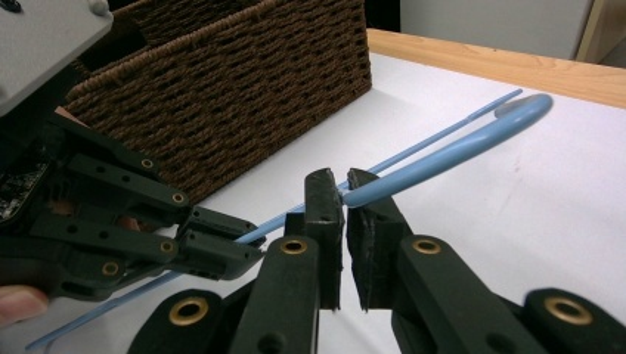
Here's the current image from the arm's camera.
[request] Distance of the surface at (x=362, y=244) from the lens? Reply in plain English.
[reply] 0.083 m or so.
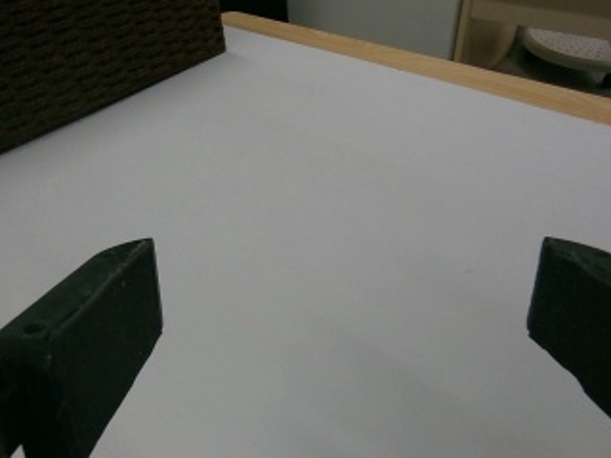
[request] Distance of the surface at (x=186, y=170) from the lens? Reply in plain English.
[reply] 0.354 m or so.
